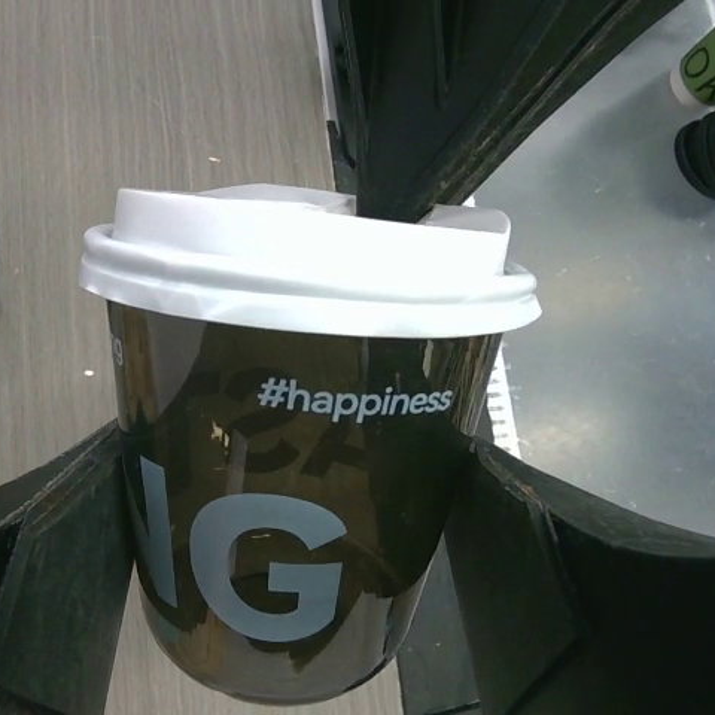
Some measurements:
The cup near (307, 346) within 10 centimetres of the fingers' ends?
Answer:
Yes
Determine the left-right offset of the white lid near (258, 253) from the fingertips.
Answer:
0.3 centimetres to the left
